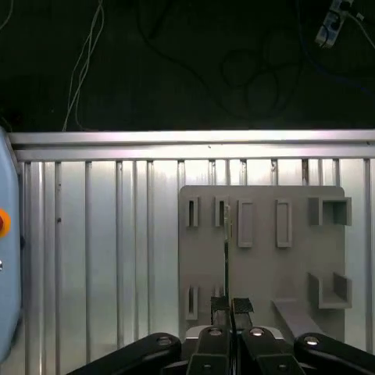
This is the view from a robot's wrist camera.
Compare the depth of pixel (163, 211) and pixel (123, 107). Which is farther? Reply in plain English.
Between pixel (163, 211) and pixel (123, 107), the more distant from the lens is pixel (123, 107).
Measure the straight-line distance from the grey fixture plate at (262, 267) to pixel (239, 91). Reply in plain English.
Going straight from the grey fixture plate at (262, 267) to pixel (239, 91) covers 986 millimetres.
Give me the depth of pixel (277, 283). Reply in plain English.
Along the camera's viewing axis, pixel (277, 283) is 377 millimetres out.
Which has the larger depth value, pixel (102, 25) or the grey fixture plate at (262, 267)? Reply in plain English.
Between pixel (102, 25) and the grey fixture plate at (262, 267), the object deeper in the scene is pixel (102, 25).
